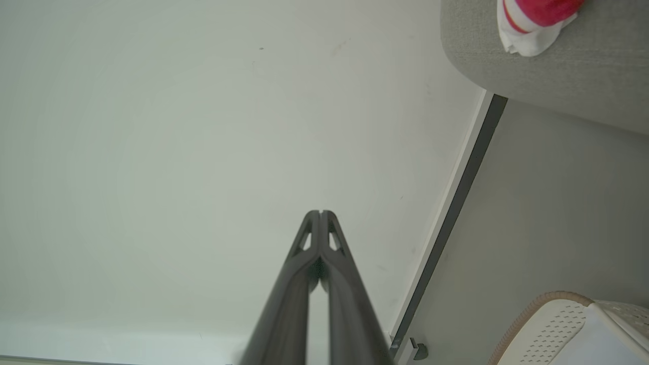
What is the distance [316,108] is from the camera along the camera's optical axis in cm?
58.3

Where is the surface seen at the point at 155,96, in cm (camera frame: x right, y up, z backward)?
(-37.0, 23.5, -54.4)

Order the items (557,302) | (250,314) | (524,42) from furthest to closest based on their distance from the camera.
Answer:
(250,314) → (557,302) → (524,42)

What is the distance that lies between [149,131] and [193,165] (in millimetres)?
121

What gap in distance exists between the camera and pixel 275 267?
2.708 ft

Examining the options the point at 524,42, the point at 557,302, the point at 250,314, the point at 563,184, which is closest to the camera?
the point at 524,42

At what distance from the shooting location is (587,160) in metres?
0.41

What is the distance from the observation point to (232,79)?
21.26 inches

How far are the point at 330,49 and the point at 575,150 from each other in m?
0.52

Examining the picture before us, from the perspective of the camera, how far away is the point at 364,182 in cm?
68.8

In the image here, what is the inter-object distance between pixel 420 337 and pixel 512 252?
557 mm

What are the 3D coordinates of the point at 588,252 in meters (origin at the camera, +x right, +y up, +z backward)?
(0.463, -0.089, -0.405)

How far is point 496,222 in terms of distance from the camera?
62.0cm

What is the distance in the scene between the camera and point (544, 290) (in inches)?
18.98

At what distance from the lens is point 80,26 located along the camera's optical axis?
464 mm

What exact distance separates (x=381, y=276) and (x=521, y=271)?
0.43 metres

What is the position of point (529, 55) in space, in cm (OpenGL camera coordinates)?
(16.4, 11.6, -18.8)

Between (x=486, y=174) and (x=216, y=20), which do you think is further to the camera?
(x=486, y=174)

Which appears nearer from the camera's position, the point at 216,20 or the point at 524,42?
the point at 524,42

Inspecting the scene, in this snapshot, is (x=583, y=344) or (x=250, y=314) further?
(x=250, y=314)

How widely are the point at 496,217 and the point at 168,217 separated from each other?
884 millimetres

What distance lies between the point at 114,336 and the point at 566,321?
54.30 inches

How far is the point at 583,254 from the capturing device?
41.4 cm
